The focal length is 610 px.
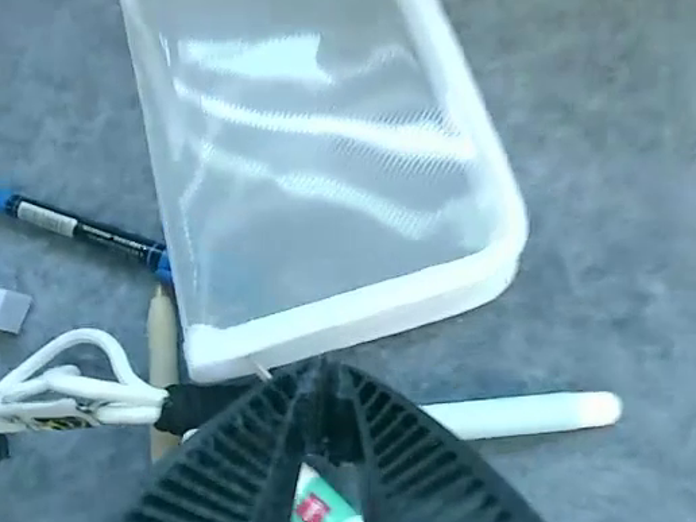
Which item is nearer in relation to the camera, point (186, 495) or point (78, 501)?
point (186, 495)

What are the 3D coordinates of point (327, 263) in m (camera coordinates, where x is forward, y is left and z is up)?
(0.241, 0.008, -0.001)

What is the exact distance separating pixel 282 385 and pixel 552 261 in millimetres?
138

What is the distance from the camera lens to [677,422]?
19.9 cm

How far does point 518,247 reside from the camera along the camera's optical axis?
0.23 meters

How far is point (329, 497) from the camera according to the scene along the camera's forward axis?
203mm

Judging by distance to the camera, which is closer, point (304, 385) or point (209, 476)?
point (209, 476)

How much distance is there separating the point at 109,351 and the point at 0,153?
0.12 m

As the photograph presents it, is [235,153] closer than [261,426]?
No

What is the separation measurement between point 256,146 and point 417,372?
0.12 metres

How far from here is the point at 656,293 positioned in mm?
213

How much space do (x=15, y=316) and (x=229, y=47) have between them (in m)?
0.15

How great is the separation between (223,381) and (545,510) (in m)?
0.12

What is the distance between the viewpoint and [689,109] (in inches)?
9.11

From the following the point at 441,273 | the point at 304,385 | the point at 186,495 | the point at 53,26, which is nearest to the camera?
the point at 186,495

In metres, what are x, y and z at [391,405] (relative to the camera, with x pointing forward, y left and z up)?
(0.113, -0.008, -0.027)

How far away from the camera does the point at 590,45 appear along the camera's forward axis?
248mm

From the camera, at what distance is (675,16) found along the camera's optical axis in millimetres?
245

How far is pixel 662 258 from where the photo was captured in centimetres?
21.6

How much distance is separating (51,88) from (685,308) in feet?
0.95

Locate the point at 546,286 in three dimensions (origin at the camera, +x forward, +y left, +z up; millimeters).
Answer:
(221, -73, -9)

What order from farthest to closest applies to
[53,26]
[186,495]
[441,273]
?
[53,26] → [441,273] → [186,495]

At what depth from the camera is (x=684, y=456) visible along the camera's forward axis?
0.20 meters
